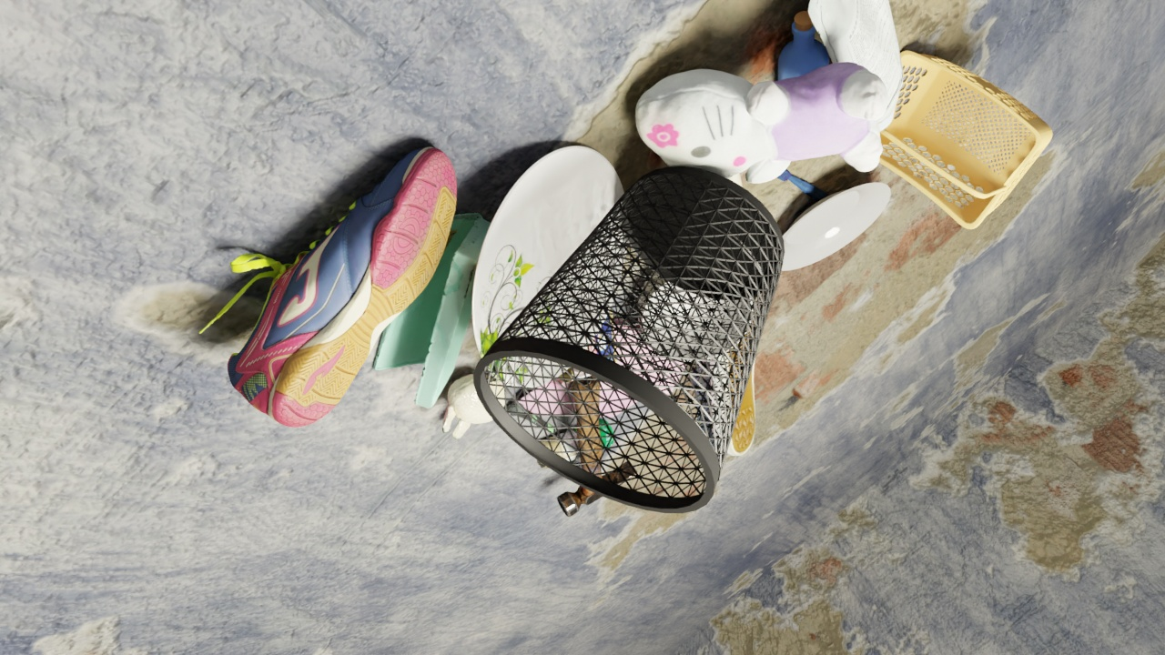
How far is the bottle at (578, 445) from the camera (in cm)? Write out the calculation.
Opposite edges: (538, 441), (616, 441)
Physical size ≈ 10.5 cm
Apparent size = 616 - 538 = 78 px
Focal length ≈ 840 px
Depth = focal length · physical size / apparent size = 840 · 10.5 / 78 = 113.1 cm
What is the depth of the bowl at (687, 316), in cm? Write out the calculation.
Opposite edges: (641, 303), (748, 332)
Physical size ≈ 13.0 cm
Apparent size = √((748 - 641)² + (332 - 303)²) = 111 px
Depth = focal length · physical size / apparent size = 840 · 13.0 / 111 = 98.4 cm
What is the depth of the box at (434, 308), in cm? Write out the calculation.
Opposite edges: (474, 213), (389, 369)
Physical size ≈ 16.3 cm
Apparent size = √((474 - 389)² + (369 - 213)²) = 178 px
Depth = focal length · physical size / apparent size = 840 · 16.3 / 178 = 76.9 cm
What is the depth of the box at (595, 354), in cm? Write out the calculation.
Opposite edges: (493, 346), (662, 327)
Physical size ≈ 21.3 cm
Apparent size = √((662 - 493)² + (346 - 327)²) = 170 px
Depth = focal length · physical size / apparent size = 840 · 21.3 / 170 = 105.2 cm
